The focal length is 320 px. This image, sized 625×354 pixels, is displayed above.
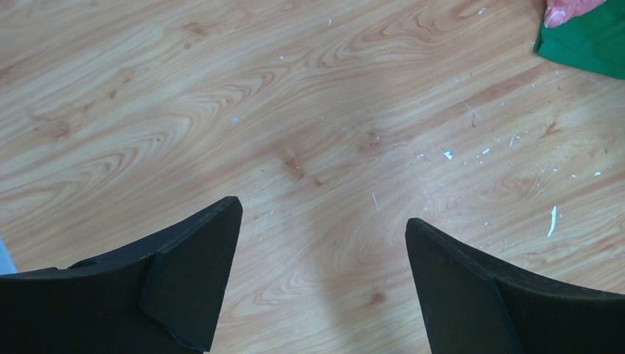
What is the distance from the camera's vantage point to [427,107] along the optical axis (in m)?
0.342

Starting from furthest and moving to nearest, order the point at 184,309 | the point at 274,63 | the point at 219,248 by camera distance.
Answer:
the point at 274,63, the point at 219,248, the point at 184,309

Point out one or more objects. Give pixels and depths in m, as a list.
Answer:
- worktop (295, 88): 0.341 m

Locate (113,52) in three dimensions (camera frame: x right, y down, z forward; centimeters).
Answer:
(-22.1, -13.7, 33.9)

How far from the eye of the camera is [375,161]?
0.342m

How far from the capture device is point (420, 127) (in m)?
0.342

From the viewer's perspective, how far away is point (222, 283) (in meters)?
0.132

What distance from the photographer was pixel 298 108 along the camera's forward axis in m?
0.341

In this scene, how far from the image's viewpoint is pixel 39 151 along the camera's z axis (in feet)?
1.118

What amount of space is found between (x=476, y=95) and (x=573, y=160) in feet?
0.419

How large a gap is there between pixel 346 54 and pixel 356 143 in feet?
0.316

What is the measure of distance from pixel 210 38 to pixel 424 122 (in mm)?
247

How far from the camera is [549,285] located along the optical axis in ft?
0.223

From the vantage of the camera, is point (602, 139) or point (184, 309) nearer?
point (184, 309)

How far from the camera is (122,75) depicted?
1.115ft

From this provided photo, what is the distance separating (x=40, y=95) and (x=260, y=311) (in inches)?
13.12

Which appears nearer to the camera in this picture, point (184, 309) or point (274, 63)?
point (184, 309)

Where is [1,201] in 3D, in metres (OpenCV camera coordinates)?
(-0.343, 0.023, 0.341)
